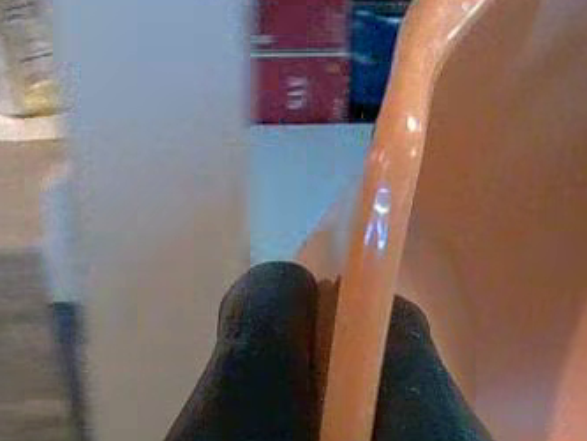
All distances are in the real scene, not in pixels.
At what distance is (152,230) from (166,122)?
0.06 meters

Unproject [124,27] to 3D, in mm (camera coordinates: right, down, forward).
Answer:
(-76, -86, 322)

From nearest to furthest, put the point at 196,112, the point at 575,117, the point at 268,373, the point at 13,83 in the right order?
the point at 268,373 → the point at 575,117 → the point at 196,112 → the point at 13,83

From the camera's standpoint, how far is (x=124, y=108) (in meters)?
0.34

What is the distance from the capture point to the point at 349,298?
0.07 metres

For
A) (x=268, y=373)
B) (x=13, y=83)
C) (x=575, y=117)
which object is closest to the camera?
(x=268, y=373)

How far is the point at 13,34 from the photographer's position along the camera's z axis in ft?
2.08

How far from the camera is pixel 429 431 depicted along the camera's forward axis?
0.204 feet

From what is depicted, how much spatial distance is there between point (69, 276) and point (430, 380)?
0.32 meters

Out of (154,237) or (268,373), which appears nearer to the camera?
(268,373)

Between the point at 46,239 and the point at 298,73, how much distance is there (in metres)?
0.61

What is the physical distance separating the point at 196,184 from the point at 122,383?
12.2cm

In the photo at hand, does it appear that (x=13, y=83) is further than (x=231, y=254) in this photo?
Yes

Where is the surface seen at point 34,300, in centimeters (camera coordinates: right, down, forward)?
(-13.3, 4.1, 35.9)

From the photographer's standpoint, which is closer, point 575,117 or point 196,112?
point 575,117

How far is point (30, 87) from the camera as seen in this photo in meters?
0.65

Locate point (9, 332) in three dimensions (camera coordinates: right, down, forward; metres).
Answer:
(-0.147, 0.058, 0.363)

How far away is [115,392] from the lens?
15.23 inches

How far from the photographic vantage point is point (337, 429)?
0.06m

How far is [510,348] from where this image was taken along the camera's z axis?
0.21 meters

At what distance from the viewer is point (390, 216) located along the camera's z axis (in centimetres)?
7.0

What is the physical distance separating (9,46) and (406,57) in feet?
2.07
